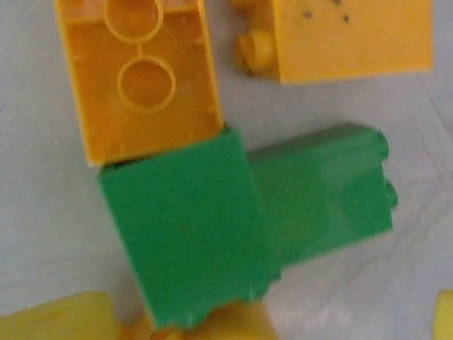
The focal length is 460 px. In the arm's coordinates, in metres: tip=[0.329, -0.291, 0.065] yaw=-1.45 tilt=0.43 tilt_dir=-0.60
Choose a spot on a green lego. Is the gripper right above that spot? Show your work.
Green lego: at (326, 193)
Spot straight below the gripper: (253, 284)
Error right in the picture ≈ 0.024 m
Error up in the picture ≈ 0.016 m
Picture right, in the arm's axes = (cos(yaw), sin(yaw)) = (cos(-1.45), sin(-1.45)) = (0.121, -0.993)
Picture up, in the arm's axes = (-sin(yaw), cos(yaw)) = (0.993, 0.121)
Move = error right × picture right + error up × picture up = 0.024 × (0.121, -0.993) + 0.016 × (0.993, 0.121) = (0.019, -0.022) m
New position = tip + move = (0.329, -0.291) + (0.019, -0.022) = (0.348, -0.313) m
Distance to move = √(0.019² + (-0.022)²) = 0.029 m
Lined up (within 0.02 m)? 0.029 ≥ 0.02, so no
